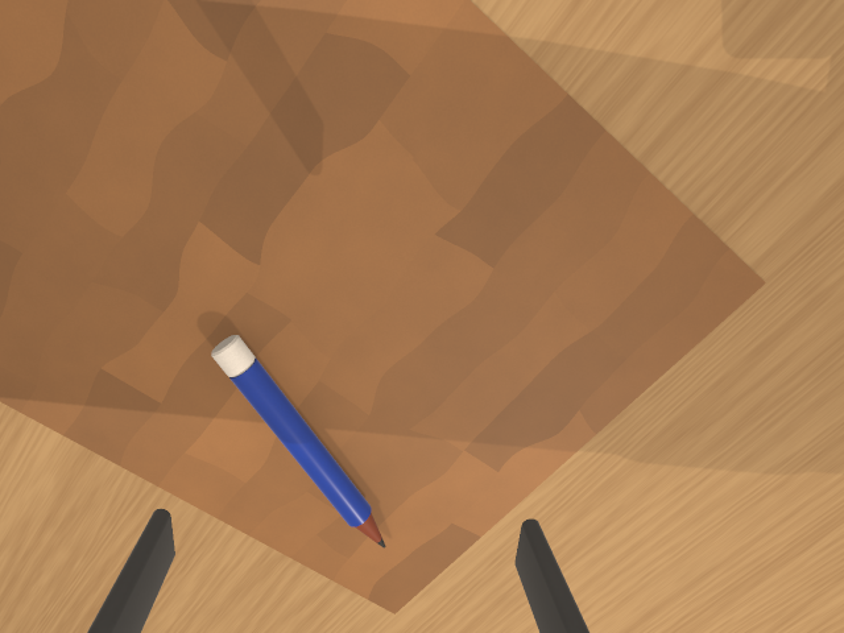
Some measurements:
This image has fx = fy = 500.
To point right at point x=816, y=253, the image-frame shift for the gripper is up.
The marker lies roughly 9.6 cm from the fingertips.
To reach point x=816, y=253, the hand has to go right.
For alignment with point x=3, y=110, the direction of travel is left.
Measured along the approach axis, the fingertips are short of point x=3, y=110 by 9.6 cm.
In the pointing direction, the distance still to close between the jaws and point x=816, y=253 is 10.2 cm.
